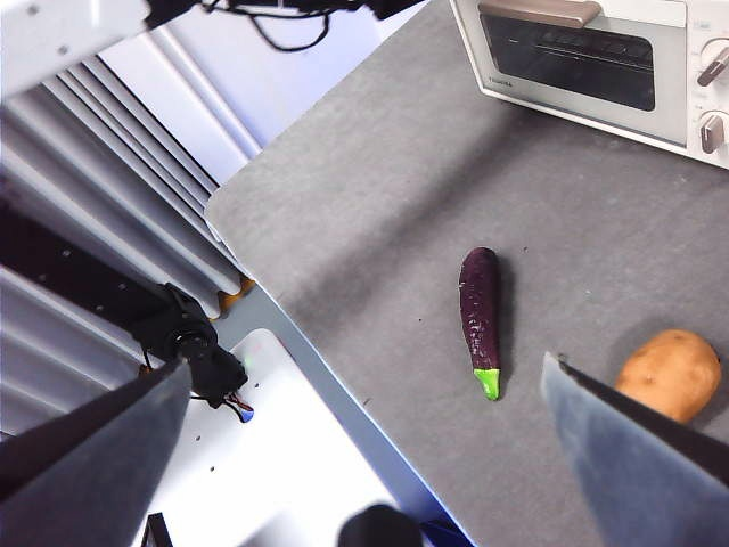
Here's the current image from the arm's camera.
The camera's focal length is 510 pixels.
**Can you estimate how wide the eggplant actually is? Tell me briefly.**
Looks like 1.4 inches.

**Estimate the distance between the camera and the eggplant. Tell me briefly.**
Somewhere near 21.4 inches.

